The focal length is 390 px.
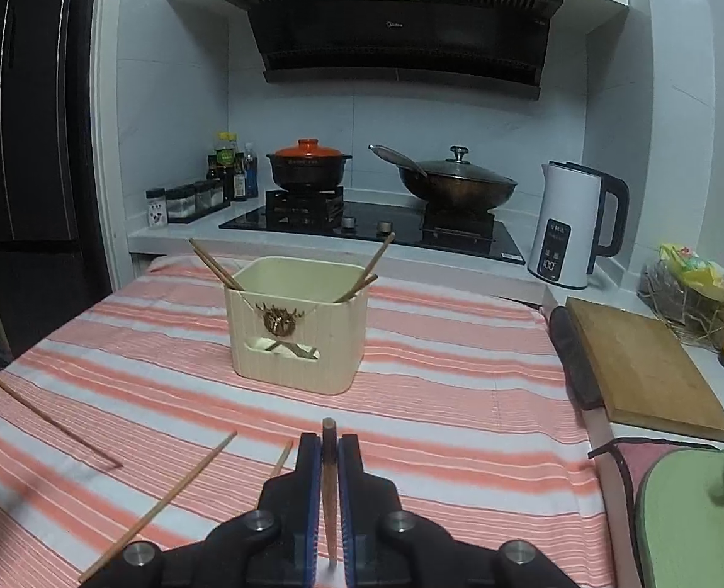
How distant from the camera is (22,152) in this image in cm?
81.4

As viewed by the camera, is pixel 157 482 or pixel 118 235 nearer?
pixel 157 482

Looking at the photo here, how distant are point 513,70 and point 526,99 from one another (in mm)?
142

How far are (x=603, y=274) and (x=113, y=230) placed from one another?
48.96 inches

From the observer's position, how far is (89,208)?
0.806 meters

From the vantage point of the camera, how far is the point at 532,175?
3.818 ft

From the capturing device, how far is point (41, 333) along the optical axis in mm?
1096

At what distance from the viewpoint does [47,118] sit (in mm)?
747

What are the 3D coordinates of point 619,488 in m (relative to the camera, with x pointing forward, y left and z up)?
(0.268, -0.248, -0.170)

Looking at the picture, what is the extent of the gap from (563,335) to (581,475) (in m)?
0.260

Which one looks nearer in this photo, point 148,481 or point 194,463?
point 148,481

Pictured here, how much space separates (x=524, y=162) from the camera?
1155 millimetres

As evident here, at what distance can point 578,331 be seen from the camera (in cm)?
51.3

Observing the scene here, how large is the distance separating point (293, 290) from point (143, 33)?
912 mm

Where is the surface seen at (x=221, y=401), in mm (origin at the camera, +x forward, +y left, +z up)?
(429, 167, -127)

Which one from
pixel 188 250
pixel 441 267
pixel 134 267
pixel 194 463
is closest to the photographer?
pixel 194 463

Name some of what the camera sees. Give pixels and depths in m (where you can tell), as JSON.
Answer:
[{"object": "wooden cutting board", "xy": [648, 369], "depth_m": 0.408}, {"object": "chopstick", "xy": [328, 485]}, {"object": "cream utensil holder", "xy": [299, 327], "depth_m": 0.427}]

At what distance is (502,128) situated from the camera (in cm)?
113.1
